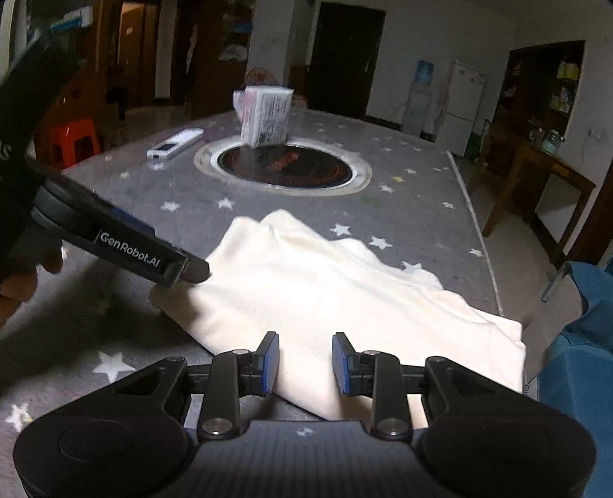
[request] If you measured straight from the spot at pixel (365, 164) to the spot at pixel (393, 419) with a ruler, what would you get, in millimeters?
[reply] 554 millimetres.
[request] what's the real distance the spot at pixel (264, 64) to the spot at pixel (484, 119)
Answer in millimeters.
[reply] 3342 millimetres.
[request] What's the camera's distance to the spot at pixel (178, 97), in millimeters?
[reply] 3939 millimetres.
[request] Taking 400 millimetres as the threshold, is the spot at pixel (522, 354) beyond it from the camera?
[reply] No.
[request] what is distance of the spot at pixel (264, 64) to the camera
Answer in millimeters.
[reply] 3602 millimetres.
